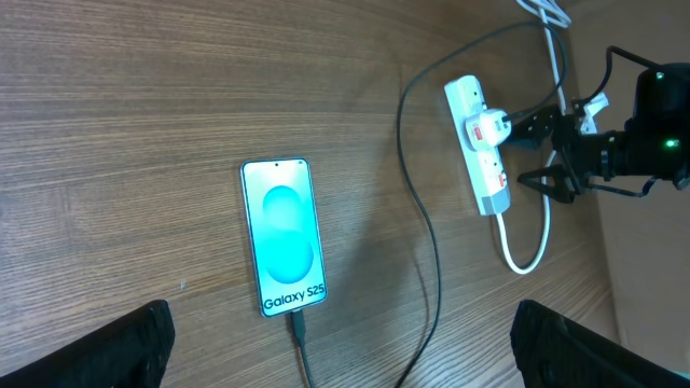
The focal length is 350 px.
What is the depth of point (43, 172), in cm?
24.6
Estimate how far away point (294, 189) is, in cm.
34.5
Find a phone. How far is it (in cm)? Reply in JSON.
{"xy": [276, 179], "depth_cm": 33.5}
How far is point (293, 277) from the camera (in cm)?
33.5
